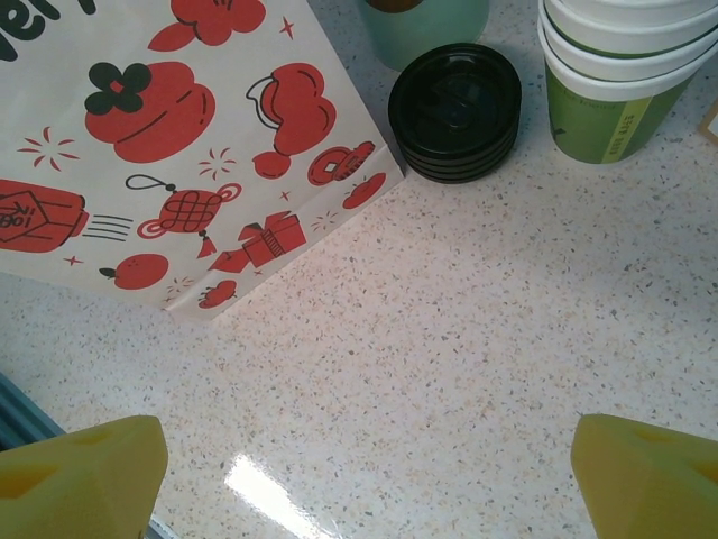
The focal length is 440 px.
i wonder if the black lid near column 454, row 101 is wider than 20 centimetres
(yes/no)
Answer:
no
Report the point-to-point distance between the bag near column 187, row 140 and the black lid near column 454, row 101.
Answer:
It comes to 19.1 centimetres.
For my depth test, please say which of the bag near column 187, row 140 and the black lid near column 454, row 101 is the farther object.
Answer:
The black lid is the farther one.
